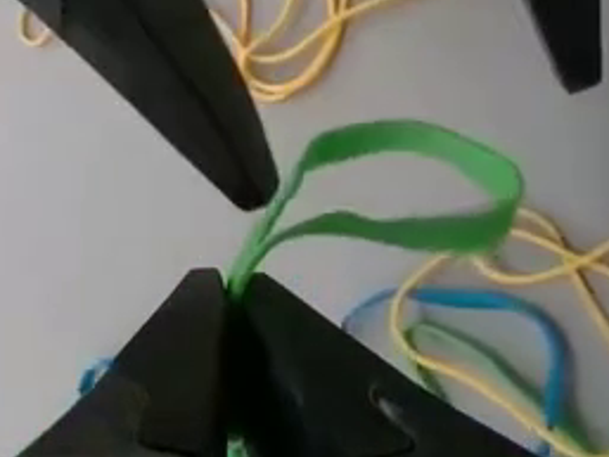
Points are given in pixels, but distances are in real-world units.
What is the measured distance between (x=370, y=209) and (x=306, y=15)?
0.239 ft

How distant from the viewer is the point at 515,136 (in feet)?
0.761

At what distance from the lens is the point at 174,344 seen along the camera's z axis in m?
0.081

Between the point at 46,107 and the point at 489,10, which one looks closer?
the point at 489,10

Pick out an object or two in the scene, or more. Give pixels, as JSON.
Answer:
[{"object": "green band", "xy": [389, 188]}]

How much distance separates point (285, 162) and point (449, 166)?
57 mm

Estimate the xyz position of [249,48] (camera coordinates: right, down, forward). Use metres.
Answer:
(-0.020, -0.065, 0.273)

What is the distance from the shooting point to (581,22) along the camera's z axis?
93 mm

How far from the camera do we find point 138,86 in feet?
0.332

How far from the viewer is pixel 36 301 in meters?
0.322

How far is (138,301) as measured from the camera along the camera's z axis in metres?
0.294

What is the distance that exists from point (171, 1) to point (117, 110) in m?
0.214

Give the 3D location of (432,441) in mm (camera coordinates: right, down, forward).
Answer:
(10, 17, 65)

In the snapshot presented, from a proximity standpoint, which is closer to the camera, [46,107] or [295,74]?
[295,74]

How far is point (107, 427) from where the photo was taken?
63 millimetres

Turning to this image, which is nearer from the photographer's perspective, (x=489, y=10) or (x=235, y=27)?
(x=489, y=10)

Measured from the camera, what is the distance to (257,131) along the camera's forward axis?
11.2 cm

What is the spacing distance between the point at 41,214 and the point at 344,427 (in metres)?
0.286
